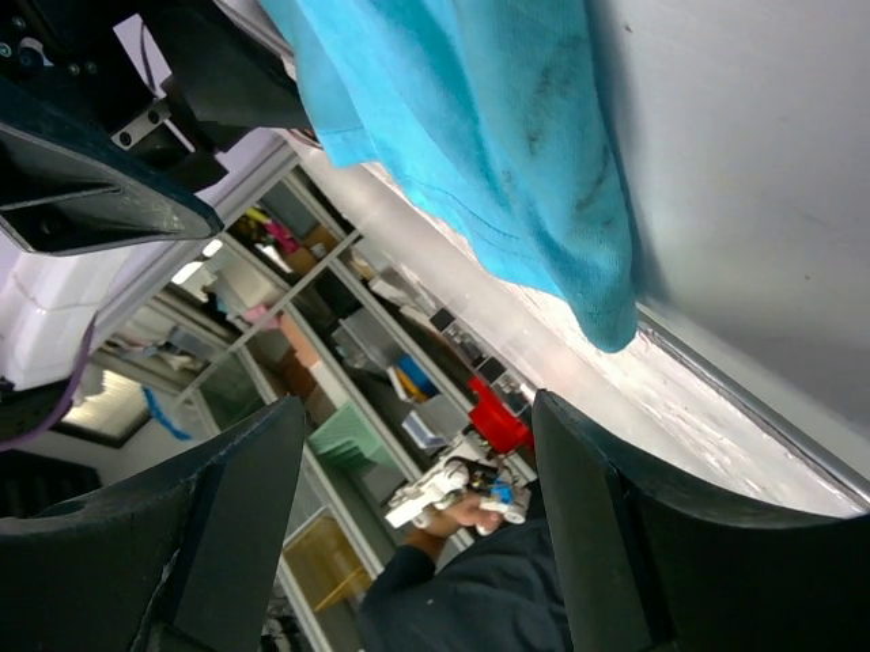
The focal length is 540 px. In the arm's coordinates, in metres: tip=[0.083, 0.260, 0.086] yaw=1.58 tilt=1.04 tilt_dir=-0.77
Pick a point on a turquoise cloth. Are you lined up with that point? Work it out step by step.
Turquoise cloth: pixel (460, 118)
Going straight down, the gripper lands at: (554, 281)
Offset right in the picture ≈ -0.044 m
Offset up in the picture ≈ 0.029 m
Picture right, in the arm's axes = (cos(yaw), sin(yaw)) = (cos(1.58), sin(1.58)) = (-0.009, 1.000)
Picture up, in the arm's axes = (-sin(yaw), cos(yaw)) = (-1.000, -0.009)
Move = offset right × picture right + offset up × picture up = -0.044 × (-0.009, 1.000) + 0.029 × (-1.000, -0.009) = (-0.029, -0.044) m
Target = tip + move = (0.083, 0.260) + (-0.029, -0.044) = (0.054, 0.216) m
Distance to move = √((-0.029)² + (-0.044)²) = 0.053 m
Lined up (within 0.02 m)? 0.053 ≥ 0.02, so no
